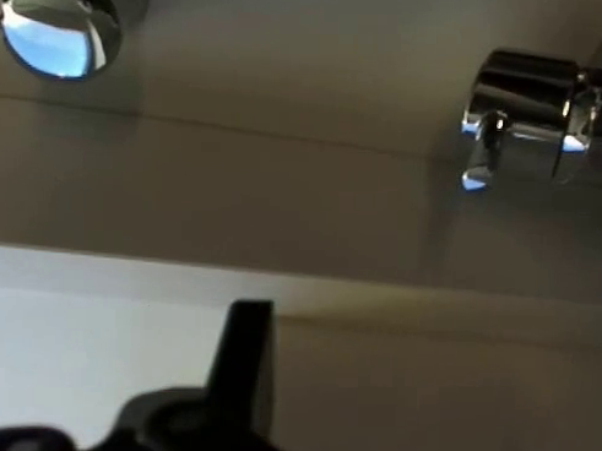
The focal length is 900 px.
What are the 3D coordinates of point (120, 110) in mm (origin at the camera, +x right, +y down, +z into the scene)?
(-76, -48, 386)

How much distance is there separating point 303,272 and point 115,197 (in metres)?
0.076

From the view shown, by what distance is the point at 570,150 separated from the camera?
32.9 centimetres

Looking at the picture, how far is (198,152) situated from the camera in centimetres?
37.5

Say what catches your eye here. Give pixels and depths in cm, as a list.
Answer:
- small chrome fitting (75, 0): 30.4 cm

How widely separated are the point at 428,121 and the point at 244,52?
8.9cm

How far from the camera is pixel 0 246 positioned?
0.303 m

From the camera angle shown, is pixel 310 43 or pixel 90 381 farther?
pixel 310 43

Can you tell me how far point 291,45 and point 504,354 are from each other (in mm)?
153

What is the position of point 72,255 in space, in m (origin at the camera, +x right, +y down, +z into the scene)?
(-0.077, 0.010, 0.307)

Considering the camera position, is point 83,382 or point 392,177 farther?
point 392,177

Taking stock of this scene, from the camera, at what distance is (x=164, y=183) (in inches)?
13.88

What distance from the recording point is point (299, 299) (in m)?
0.326

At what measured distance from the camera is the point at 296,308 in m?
0.327

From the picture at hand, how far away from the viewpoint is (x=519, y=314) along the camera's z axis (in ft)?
1.121

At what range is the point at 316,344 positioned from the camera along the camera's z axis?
0.324m

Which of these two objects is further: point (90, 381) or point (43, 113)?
point (43, 113)

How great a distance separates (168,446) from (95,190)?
24.1 cm
